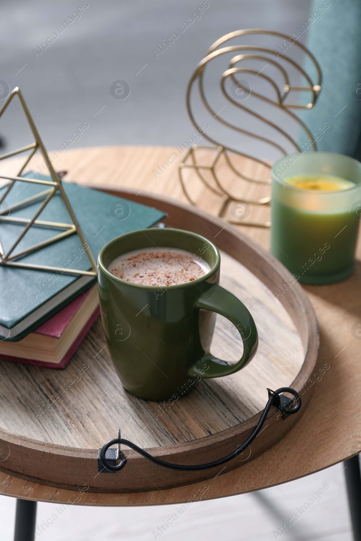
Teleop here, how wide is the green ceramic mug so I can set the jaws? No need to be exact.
4 inches
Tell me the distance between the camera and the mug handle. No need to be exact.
20 inches
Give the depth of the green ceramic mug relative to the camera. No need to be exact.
20 inches
